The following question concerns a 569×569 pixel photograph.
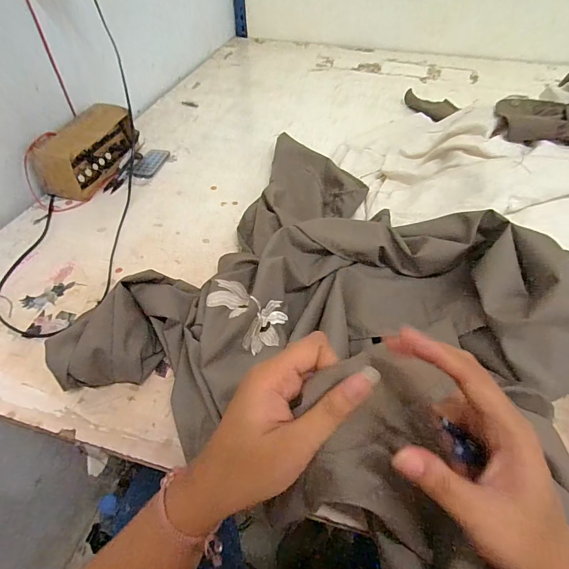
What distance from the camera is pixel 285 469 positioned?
0.208 meters

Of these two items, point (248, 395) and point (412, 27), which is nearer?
point (248, 395)

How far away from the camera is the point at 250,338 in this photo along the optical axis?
36.6 cm

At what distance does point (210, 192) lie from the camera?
2.011 feet

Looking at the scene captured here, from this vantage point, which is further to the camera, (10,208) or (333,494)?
(10,208)

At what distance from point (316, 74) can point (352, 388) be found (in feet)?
3.095

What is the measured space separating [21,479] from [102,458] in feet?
1.579

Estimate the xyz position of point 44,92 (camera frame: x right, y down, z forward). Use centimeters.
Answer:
(-37.9, -30.3, 57.4)

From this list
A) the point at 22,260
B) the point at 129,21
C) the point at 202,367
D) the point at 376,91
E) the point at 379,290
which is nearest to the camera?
the point at 202,367

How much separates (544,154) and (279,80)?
0.664m

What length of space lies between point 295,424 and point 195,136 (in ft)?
2.164

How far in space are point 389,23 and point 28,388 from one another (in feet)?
4.176

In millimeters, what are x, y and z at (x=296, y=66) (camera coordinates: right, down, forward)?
(32, -589, 979)

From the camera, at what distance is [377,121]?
0.765 meters

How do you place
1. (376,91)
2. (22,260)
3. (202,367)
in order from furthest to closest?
1. (376,91)
2. (22,260)
3. (202,367)

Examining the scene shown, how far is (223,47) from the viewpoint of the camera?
1.068 meters

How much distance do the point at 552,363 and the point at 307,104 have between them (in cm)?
71.4

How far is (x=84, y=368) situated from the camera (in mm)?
354

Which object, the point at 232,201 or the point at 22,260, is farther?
the point at 232,201

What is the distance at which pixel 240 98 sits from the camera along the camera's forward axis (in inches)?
32.93

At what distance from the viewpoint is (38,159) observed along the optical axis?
0.548 m

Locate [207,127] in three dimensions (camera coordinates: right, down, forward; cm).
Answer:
(-15.8, -32.1, 74.6)

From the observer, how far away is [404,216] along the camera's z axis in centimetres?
48.3
